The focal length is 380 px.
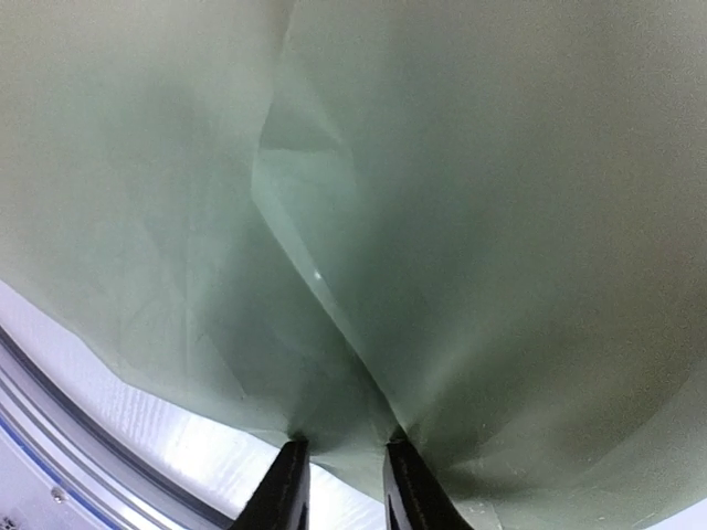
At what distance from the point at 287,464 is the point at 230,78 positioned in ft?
0.298

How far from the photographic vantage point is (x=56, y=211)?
103 mm

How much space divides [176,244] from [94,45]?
0.064 meters

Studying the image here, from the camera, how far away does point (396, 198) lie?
79 millimetres

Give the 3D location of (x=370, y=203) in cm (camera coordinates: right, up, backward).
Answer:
(0.5, 1.3, -8.1)

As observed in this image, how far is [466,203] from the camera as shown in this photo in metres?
0.077

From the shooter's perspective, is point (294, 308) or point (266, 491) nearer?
point (266, 491)

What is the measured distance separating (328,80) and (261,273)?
0.048 metres

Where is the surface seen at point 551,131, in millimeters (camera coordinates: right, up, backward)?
(43, 28, -68)

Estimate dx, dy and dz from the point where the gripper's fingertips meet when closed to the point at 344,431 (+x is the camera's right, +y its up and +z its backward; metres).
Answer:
(-0.003, 0.005, -0.006)

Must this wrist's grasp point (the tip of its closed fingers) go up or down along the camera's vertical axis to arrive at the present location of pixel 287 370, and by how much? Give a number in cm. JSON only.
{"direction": "up", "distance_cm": 2.3}

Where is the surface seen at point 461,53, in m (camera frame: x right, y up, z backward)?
(0.024, 0.044, -0.068)

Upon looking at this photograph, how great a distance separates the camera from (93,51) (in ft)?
0.261

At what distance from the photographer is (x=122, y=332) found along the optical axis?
112 mm

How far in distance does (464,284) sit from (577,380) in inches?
1.60

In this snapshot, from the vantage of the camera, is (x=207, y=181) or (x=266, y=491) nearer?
(x=266, y=491)

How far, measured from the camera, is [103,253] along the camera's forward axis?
10.4 centimetres

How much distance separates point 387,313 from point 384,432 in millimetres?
37

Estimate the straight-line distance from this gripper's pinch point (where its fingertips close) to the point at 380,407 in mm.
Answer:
15

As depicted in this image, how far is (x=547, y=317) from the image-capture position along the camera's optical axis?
0.079 m

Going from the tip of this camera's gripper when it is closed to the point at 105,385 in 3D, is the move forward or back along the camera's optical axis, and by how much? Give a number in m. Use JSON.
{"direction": "forward", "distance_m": 0.028}

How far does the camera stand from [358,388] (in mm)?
95

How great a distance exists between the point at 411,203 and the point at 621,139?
0.050 meters

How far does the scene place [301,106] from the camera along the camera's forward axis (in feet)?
0.260
